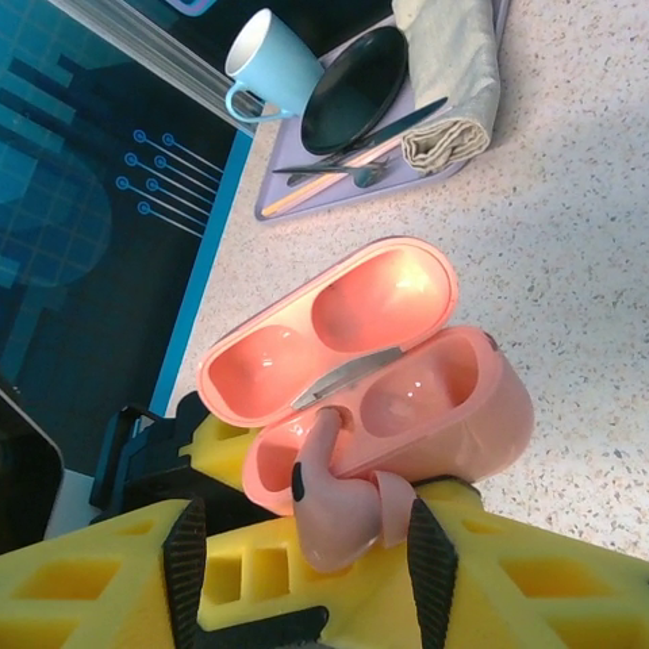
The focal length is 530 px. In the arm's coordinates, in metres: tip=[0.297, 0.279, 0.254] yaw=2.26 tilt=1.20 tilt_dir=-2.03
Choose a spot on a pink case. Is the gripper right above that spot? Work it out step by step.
Pink case: pixel (433, 404)
Going straight down, the gripper lands at: (305, 526)
Error right in the image: about 0.020 m
Error up in the image: about 0.021 m
Image right, in the arm's axes = (cos(yaw), sin(yaw)) = (cos(2.26), sin(2.26)) = (-0.636, 0.772)
Image up, in the arm's axes = (-sin(yaw), cos(yaw)) = (-0.772, -0.636)
Move = error right * image right + error up * image up = 0.020 * (-0.636, 0.772) + 0.021 * (-0.772, -0.636) = (-0.029, 0.002) m
Target = tip + move = (0.297, 0.279) + (-0.029, 0.002) = (0.268, 0.281) m
Length of the move = sqrt((-0.029)^2 + 0.002^2) = 0.029 m
Lined up (within 0.02 m)? 0.029 >= 0.02, so no
